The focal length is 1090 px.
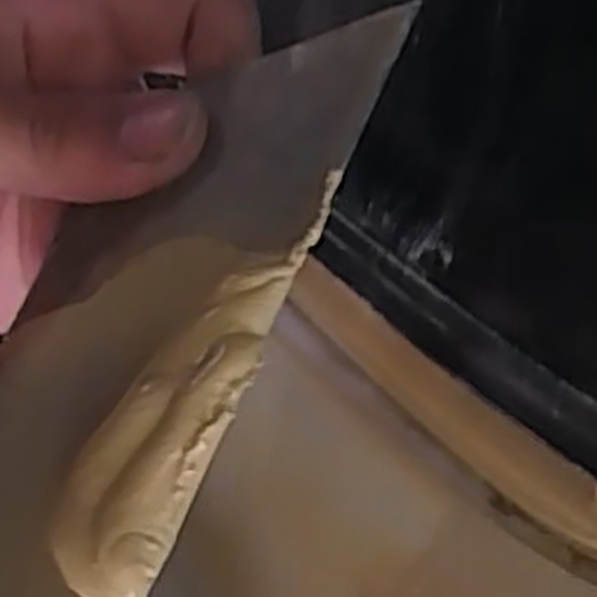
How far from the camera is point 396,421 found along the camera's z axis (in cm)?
27.4

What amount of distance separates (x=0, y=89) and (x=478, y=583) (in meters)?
0.15

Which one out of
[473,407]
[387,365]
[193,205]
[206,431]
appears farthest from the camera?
[387,365]

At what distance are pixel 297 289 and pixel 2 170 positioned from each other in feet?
0.35

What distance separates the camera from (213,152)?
0.720ft

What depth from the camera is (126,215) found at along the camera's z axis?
0.750 feet

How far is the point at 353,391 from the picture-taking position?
28.8cm

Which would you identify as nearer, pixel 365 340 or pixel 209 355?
pixel 209 355

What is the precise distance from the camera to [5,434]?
218mm

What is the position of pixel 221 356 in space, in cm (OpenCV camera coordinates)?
(-1.3, 1.0, 18.3)

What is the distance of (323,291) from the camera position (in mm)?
301

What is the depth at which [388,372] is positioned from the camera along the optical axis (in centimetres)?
27.8

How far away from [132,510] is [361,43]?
95mm

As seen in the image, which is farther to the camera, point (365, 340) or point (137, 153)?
point (365, 340)

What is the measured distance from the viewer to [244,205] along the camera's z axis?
20.7 centimetres

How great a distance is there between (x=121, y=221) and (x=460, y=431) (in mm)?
92

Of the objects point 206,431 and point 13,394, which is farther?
point 13,394

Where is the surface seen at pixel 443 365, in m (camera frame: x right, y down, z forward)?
(0.033, 0.016, 0.263)

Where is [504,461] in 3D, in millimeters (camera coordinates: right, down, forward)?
(44, 36, 244)

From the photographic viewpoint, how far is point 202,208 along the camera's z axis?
0.702 ft

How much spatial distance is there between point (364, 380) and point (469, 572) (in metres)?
0.06

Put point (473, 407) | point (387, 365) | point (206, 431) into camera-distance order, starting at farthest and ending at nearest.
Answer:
point (387, 365) > point (473, 407) > point (206, 431)
